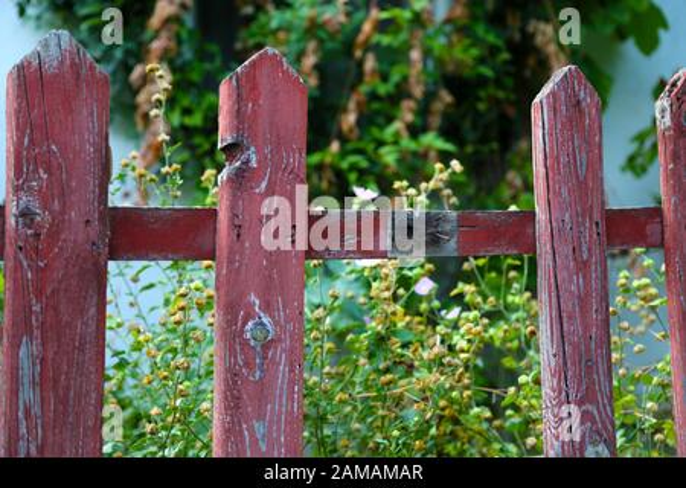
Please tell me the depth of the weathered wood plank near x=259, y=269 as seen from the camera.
The weathered wood plank near x=259, y=269 sits about 1.39 m away.
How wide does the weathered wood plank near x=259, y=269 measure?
roughly 0.09 m
